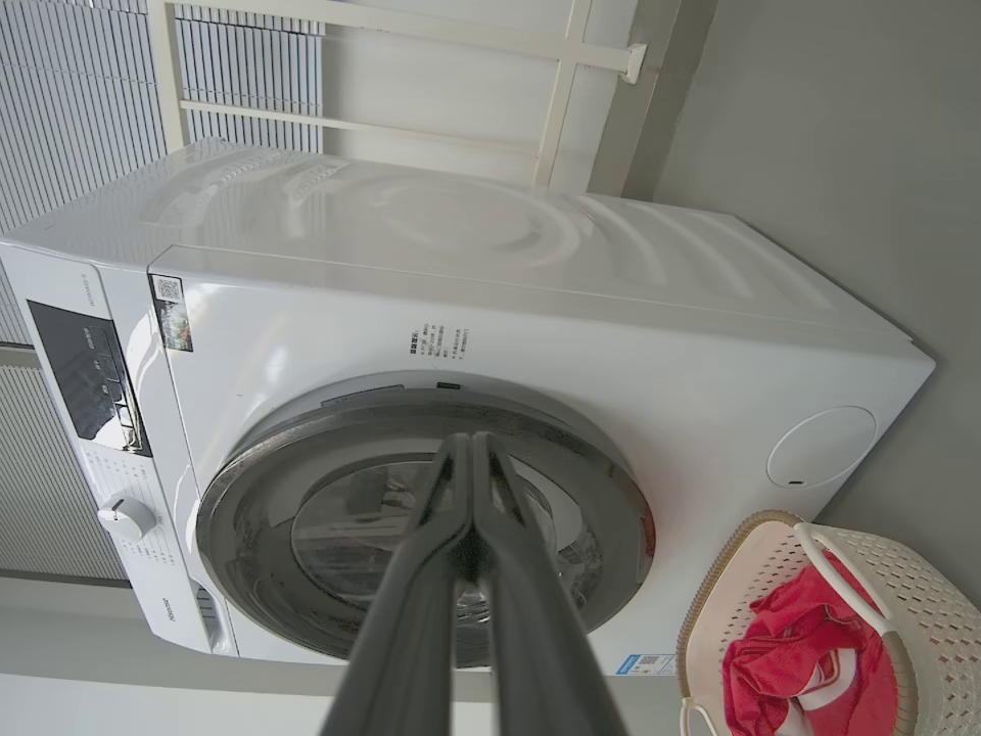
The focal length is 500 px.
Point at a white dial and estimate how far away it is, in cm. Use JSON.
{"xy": [127, 519], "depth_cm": 54.5}
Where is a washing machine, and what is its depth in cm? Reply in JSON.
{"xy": [299, 310], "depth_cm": 42.0}
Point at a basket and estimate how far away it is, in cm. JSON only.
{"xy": [949, 652], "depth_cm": 34.6}
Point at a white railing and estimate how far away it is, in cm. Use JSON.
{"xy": [563, 49], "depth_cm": 110.8}
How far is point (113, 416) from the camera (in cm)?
48.9
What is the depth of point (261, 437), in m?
0.460
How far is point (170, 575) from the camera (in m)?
0.619
